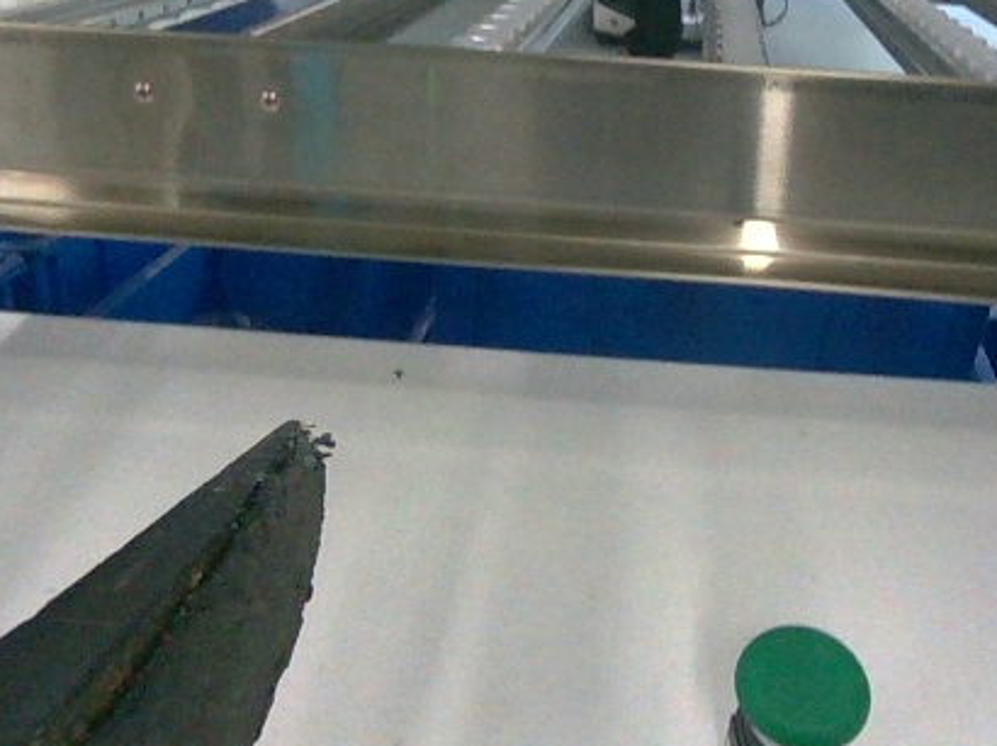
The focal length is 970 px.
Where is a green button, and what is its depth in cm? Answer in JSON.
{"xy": [801, 681], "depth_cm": 27.1}
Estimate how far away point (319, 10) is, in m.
0.515
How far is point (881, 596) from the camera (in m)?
0.390
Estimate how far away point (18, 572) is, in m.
0.386
